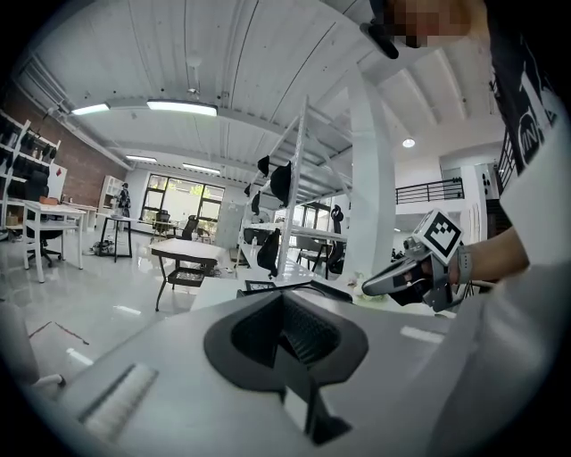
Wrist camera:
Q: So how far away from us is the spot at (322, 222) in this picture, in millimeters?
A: It's about 5749 millimeters away.
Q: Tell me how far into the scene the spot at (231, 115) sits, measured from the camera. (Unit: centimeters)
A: The spot at (231, 115) sits about 179.9 centimeters away.
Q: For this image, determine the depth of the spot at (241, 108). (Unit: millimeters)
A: Close to 1784 millimeters.
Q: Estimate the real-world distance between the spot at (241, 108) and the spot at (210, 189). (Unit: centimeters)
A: Approximately 332.5 centimeters.
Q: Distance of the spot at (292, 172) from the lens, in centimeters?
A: Maybe 76.1 centimeters.
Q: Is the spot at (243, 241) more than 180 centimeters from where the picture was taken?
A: yep
